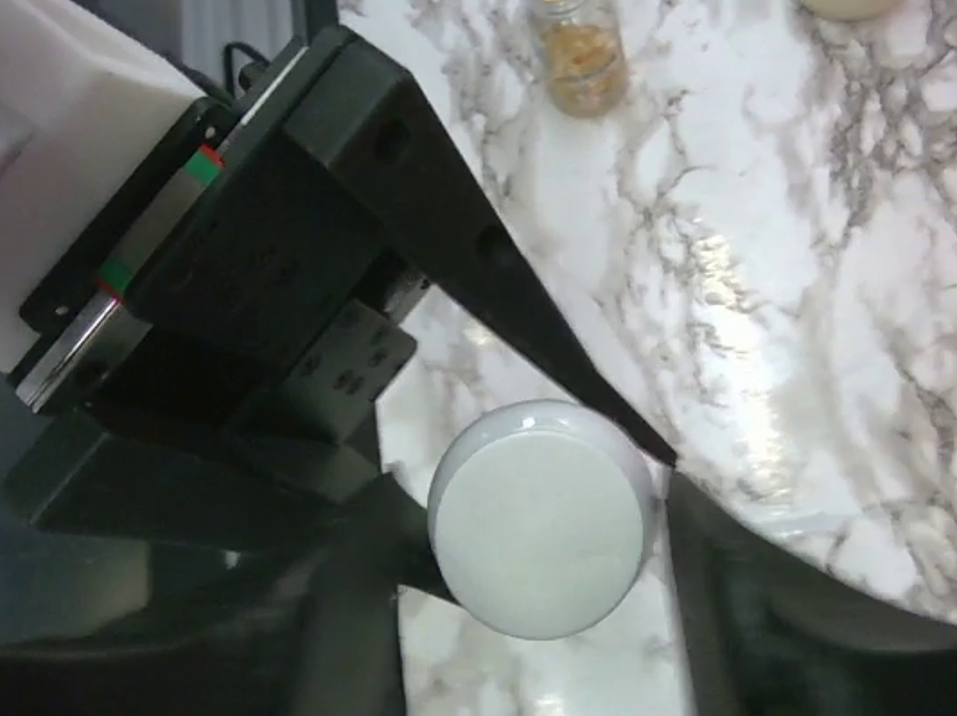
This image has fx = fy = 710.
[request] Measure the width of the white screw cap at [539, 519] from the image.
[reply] 4.3 cm.
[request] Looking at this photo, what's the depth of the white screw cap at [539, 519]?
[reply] 12.9 cm.
